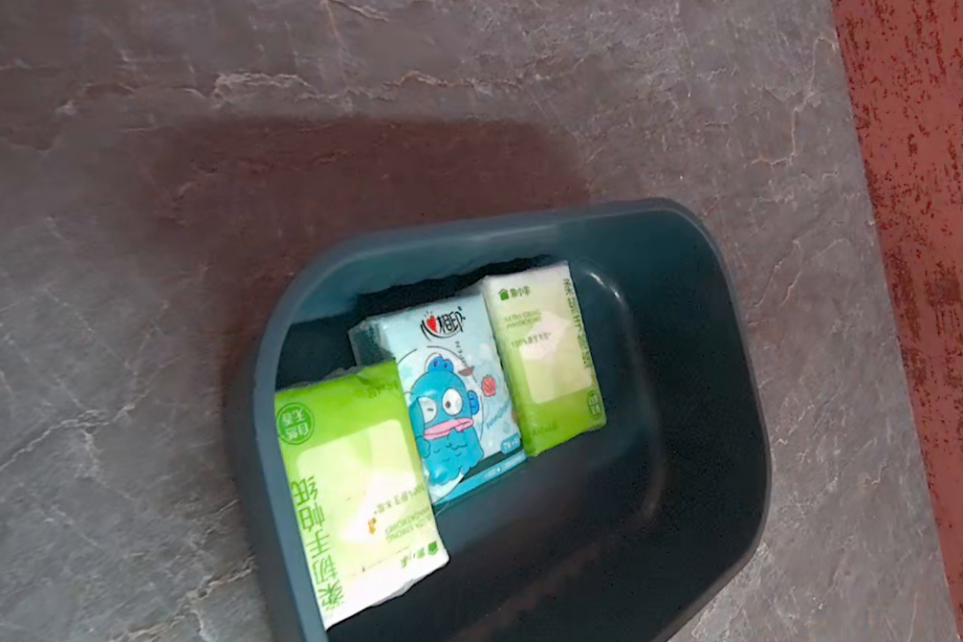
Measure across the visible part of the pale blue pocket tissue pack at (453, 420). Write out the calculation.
True size ≈ 6.8 cm
Endpoints: (411, 309), (478, 486)
Apparent size = √((478 - 411)² + (486 - 309)²) = 189 px
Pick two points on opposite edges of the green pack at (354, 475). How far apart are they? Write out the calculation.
True size ≈ 7.1 cm
Endpoints: (330, 380), (387, 598)
Apparent size = √((387 - 330)² + (598 - 380)²) = 225 px
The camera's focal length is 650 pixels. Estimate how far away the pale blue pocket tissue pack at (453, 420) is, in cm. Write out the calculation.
Distance = focal length · true size / apparent size = 650 · 6.8 / 189 = 23.4 cm
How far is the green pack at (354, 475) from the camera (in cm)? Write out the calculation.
Distance = focal length · true size / apparent size = 650 · 7.1 / 225 = 20.5 cm
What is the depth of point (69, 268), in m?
0.198
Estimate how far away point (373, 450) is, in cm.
21.8
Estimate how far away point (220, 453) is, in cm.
22.0
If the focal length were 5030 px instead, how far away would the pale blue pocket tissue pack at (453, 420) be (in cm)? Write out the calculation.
Distance = focal length · true size / apparent size = 5030 · 6.8 / 189 = 181.0 cm
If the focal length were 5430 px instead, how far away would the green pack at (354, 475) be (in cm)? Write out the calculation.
Distance = focal length · true size / apparent size = 5430 · 7.1 / 225 = 171.3 cm
